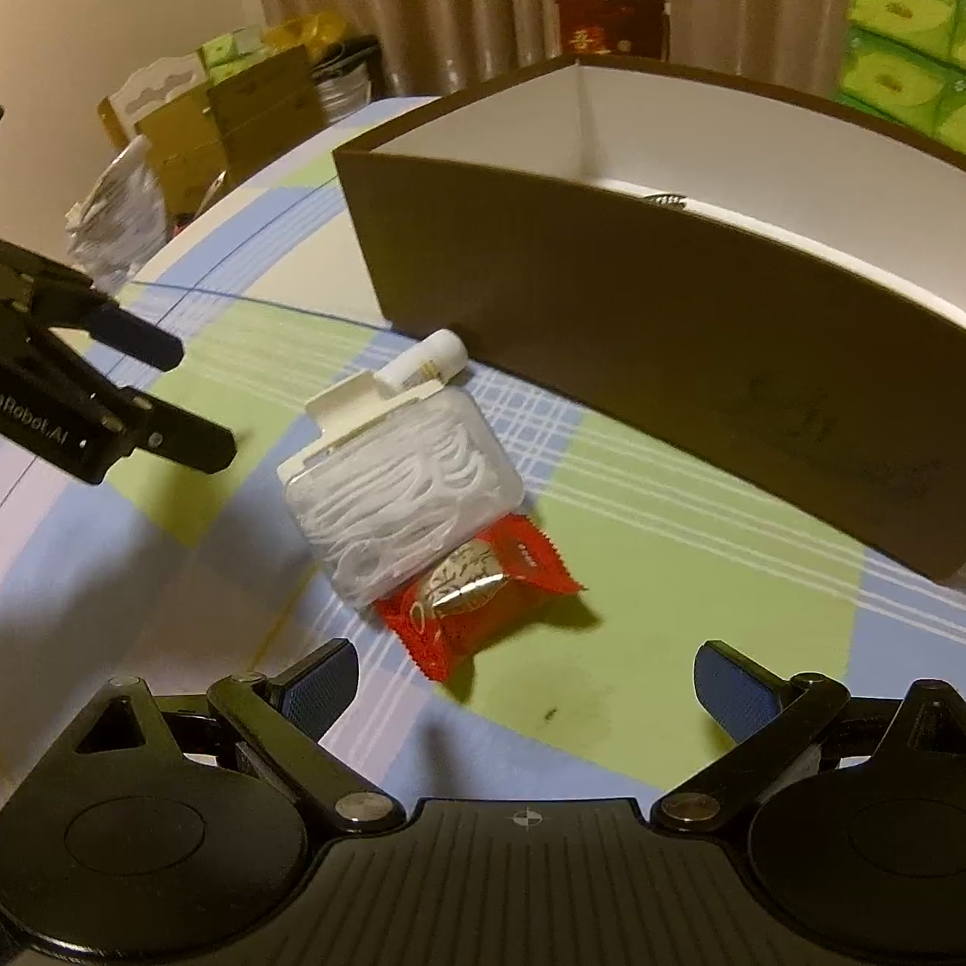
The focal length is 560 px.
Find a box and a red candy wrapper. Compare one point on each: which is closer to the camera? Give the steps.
Box: at (844, 325), depth ≈ 16.5 cm
Red candy wrapper: at (500, 574), depth ≈ 20.7 cm
Depths: 16.5 < 20.7
Closer: box
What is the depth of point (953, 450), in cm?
16.7
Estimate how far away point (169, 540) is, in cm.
27.1
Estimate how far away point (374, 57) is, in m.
1.266
